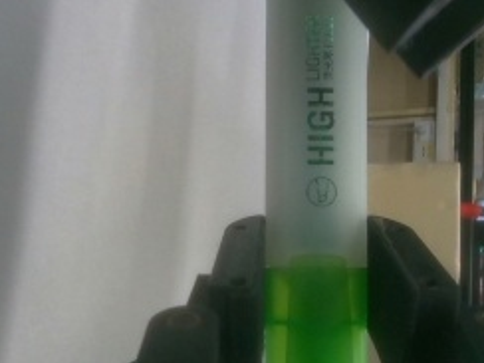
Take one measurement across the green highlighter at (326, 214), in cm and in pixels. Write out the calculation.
True span ≈ 1.9 cm
Edges: (266, 214), (365, 214)
Span in the image = 365 - 266 = 99 px
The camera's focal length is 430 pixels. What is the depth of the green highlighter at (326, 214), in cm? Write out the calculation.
Depth = focal length * true span / span in the image = 430 * 1.9 / 99 = 8.3 cm
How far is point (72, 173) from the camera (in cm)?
13.6
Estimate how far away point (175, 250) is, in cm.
18.6
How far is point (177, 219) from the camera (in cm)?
18.8
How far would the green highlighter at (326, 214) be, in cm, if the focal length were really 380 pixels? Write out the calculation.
Depth = focal length * true span / span in the image = 380 * 1.9 / 99 = 7.3 cm
